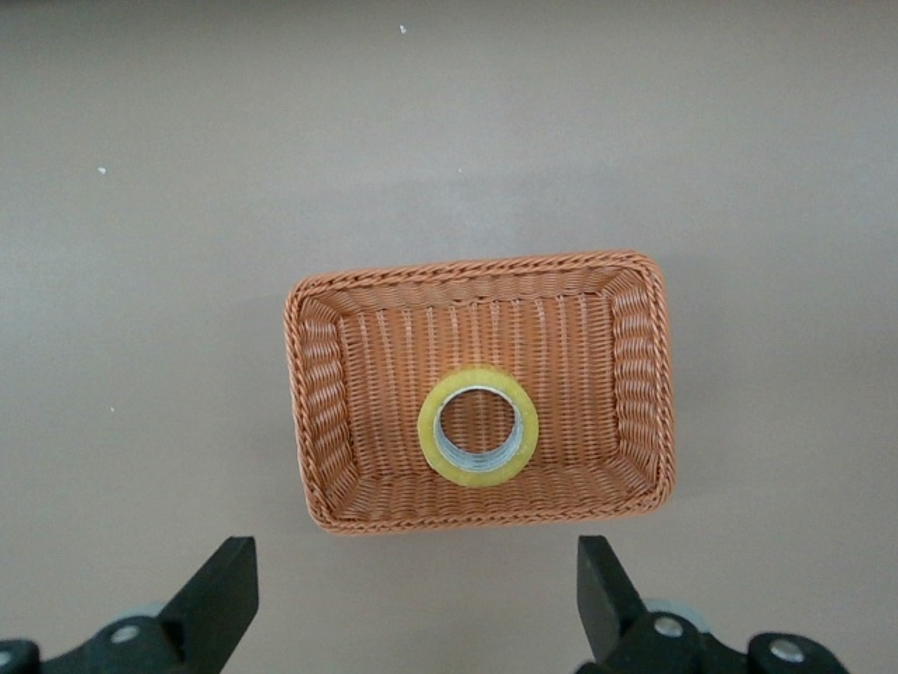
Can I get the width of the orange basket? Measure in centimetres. approx. 33.2 cm
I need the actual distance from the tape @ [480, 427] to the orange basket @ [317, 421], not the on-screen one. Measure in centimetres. approx. 16.1 cm
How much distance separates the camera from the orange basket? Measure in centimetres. approx. 49.8 cm
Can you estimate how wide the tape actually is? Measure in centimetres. approx. 11.3 cm
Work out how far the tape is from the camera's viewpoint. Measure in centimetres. approx. 55.0 cm
